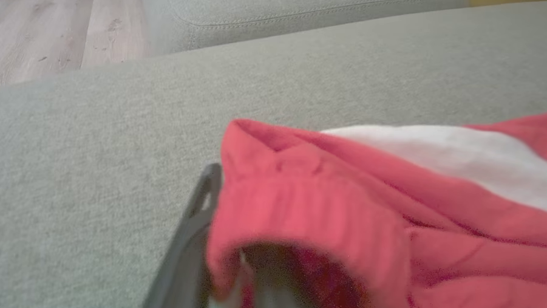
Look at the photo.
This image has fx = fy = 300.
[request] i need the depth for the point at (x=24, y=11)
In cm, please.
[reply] 129.9
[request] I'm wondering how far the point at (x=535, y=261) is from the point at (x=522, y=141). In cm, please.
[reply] 5.3
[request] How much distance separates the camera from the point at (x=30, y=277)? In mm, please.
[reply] 103
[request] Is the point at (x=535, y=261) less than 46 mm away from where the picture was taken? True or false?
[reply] false
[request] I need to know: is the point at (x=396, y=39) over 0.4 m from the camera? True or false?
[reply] false
